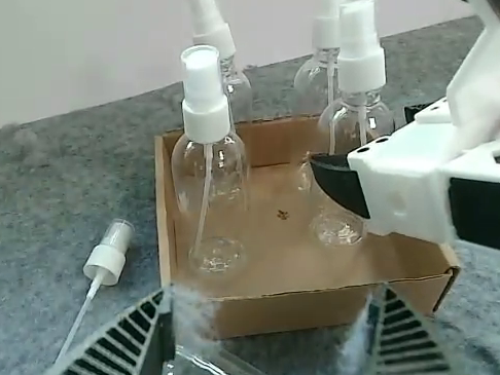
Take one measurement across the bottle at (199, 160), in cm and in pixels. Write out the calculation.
Real size ≈ 3.9 cm
Edges: (172, 160), (247, 160)
Size in the image = 247 - 172 = 75 px
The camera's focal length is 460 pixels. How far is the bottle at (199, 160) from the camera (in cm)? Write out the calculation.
Distance = focal length * real size / size in the image = 460 * 3.9 / 75 = 23.9 cm
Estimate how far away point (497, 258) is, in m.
0.284
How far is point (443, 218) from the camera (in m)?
0.165
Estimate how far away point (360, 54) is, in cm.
22.0
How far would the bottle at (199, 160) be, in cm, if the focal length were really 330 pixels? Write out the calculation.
Distance = focal length * real size / size in the image = 330 * 3.9 / 75 = 17.2 cm
